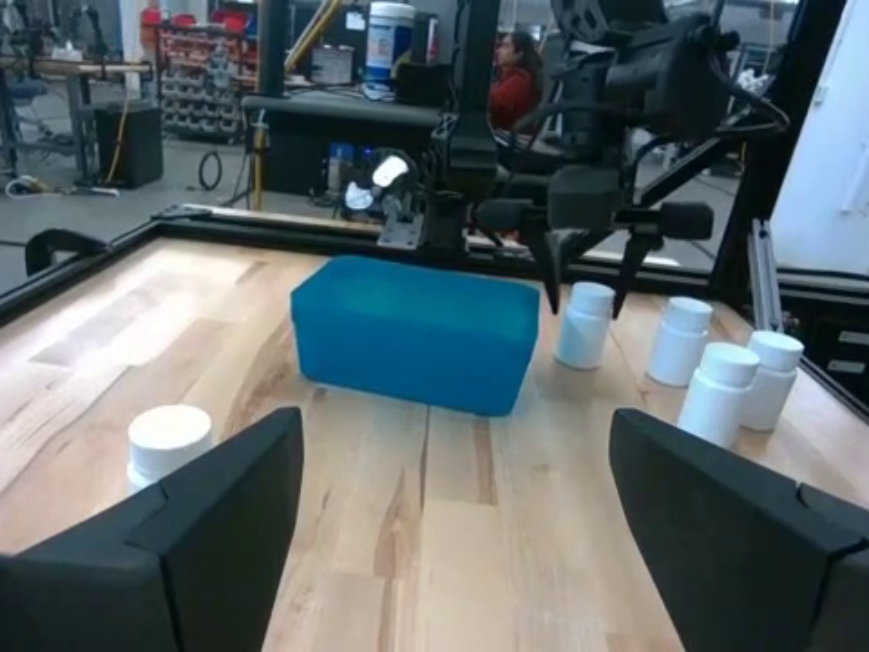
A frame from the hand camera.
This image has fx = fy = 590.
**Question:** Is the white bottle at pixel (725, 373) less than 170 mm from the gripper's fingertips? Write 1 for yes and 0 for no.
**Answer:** 0

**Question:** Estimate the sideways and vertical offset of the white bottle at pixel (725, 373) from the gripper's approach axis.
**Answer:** right by 218 mm, then down by 116 mm

